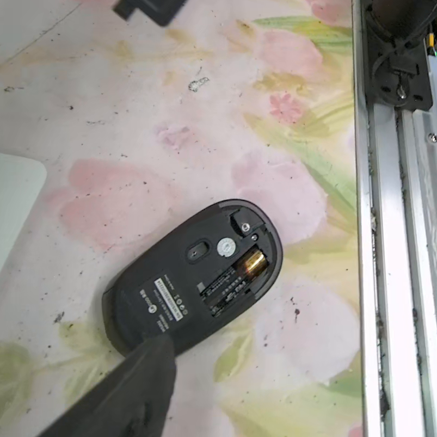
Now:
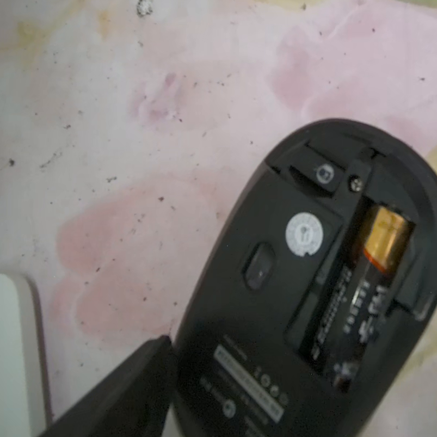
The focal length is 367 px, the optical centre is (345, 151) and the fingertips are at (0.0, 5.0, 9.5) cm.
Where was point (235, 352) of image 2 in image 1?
[168, 284]
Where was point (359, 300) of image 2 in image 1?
[234, 284]
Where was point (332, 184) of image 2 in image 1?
[246, 233]
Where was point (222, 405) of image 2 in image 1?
[149, 306]
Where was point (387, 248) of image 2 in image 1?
[254, 267]
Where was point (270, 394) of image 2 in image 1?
[178, 308]
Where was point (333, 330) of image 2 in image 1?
[217, 291]
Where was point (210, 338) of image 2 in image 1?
[156, 274]
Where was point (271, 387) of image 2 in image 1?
[180, 305]
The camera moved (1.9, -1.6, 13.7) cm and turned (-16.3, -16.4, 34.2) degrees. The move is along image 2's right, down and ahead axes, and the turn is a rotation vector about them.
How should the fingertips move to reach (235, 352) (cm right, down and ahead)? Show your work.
In image 1: (168, 284)
Lens distortion: small
Corrected for the turn = (168, 284) rotated by (16.3, 16.4, -34.2) degrees = (349, 211)
Disparity in y = 211 − 352 = -141 px
Pixels from centre = 211 − 151 = 60 px
Depth = (focal length × move down − pixels from centre × move ahead) ÷ disparity = (367 × (-1.6) − 60 × 13.7) ÷ (-141) = (-587.2 − 822) ÷ (-141) = -1409.2 ÷ (-141) = 10.0 cm
Right of the camera ≈ -3.0 cm
Down from the camera ≈ 5.1 cm
Offset = (right, down, depth) − fingertips = (-3.0, 5.1, 10.0) − (0.0, 5.0, 9.5) = (-3.0, 0.1, 0.5) cm
Between the fingers? maybe
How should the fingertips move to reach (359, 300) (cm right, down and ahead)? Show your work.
In image 1: (234, 284)
Lens distortion: small
Corrected for the turn = (234, 284) rotated by (16.3, 16.4, -34.2) degrees = (397, 184)
Disparity in y = 184 − 300 = -116 px
Pixels from centre = 184 − 151 = 33 px
Depth = (focal length × move down − pixels from centre × move ahead) ÷ disparity = (367 × (-1.6) − 33 × 13.7) ÷ (-116) = (-587.2 − 452.1) ÷ (-116) = -1039.3 ÷ (-116) = 9.0 cm
Right of the camera ≈ 0.4 cm
Down from the camera ≈ 3.4 cm
Offset = (right, down, depth) − fingertips = (0.4, 3.4, 9.0) − (0.0, 5.0, 9.5) = (0.4, -1.6, -0.5) cm
Between the fingers? maybe
